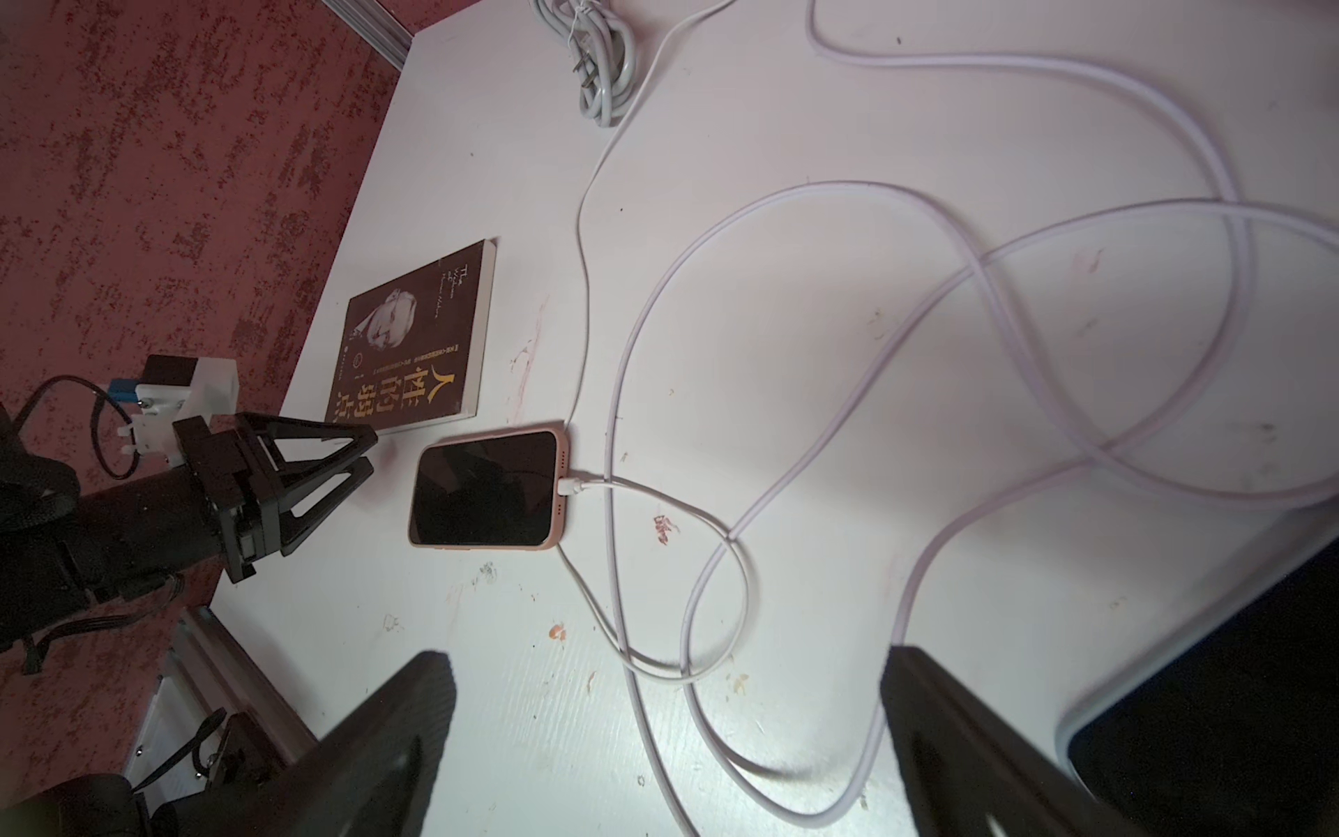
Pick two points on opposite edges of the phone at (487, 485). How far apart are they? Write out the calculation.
Real size ~ 7.6 cm
Edges: (487, 547), (488, 433)
Apparent size = sqrt((488 - 487)**2 + (547 - 433)**2) = 114 px
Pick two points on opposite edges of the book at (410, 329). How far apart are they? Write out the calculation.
Real size ~ 14.6 cm
Edges: (399, 429), (418, 269)
Apparent size = sqrt((418 - 399)**2 + (429 - 269)**2) = 161 px
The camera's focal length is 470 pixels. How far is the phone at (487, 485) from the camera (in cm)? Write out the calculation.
Distance = focal length * real size / apparent size = 470 * 7.6 / 114 = 31.3 cm
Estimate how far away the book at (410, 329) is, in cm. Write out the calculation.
Distance = focal length * real size / apparent size = 470 * 14.6 / 161 = 42.6 cm
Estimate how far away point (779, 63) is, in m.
0.309
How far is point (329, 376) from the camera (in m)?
0.518
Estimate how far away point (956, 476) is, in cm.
20.5
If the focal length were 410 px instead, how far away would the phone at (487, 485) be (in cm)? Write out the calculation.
Distance = focal length * real size / apparent size = 410 * 7.6 / 114 = 27.3 cm
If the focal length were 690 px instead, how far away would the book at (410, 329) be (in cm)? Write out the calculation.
Distance = focal length * real size / apparent size = 690 * 14.6 / 161 = 62.6 cm
